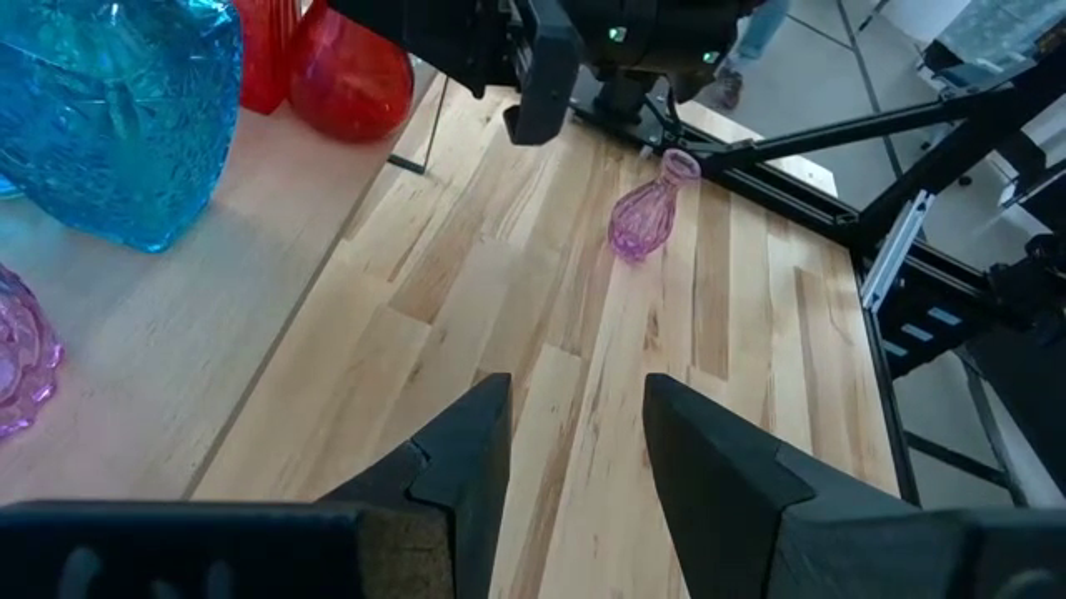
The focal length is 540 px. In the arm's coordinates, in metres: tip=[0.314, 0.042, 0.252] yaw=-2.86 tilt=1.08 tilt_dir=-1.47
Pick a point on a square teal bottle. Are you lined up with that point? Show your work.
Square teal bottle: pixel (120, 67)
Spot straight below the gripper: below the image
Offset right in the image ≈ -0.136 m
Offset up in the image ≈ 0.104 m
Image right, in the arm's axes = (cos(yaw), sin(yaw)) = (cos(-2.86), sin(-2.86)) = (-0.961, -0.278)
Image up, in the arm's axes = (-sin(yaw), cos(yaw)) = (0.278, -0.961)
Move = offset right × image right + offset up × image up = -0.136 × (-0.961, -0.278) + 0.104 × (0.278, -0.961) = (0.160, -0.062) m
Target = tip + move = (0.314, 0.042) + (0.160, -0.062) = (0.474, -0.020) m
Distance to move = √(0.160² + (-0.062)²) = 0.172 m
Lined up (within 0.02 m)? 0.172 ≥ 0.02, so no
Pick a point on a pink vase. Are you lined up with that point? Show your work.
Pink vase: pixel (642, 215)
Spot straight below the gripper: below the image
Offset right in the image ≈ 0.163 m
Offset up in the image ≈ 0.343 m
Image right, in the arm's axes = (cos(yaw), sin(yaw)) = (cos(-2.86), sin(-2.86)) = (-0.961, -0.278)
Image up, in the arm's axes = (-sin(yaw), cos(yaw)) = (0.278, -0.961)
Move = offset right × image right + offset up × image up = 0.163 × (-0.961, -0.278) + 0.343 × (0.278, -0.961) = (-0.061, -0.375) m
Target = tip + move = (0.314, 0.042) + (-0.061, -0.375) = (0.253, -0.333) m
Distance to move = √((-0.061)² + (-0.375)²) = 0.380 m
Lined up (within 0.02 m)? 0.380 ≥ 0.02, so no
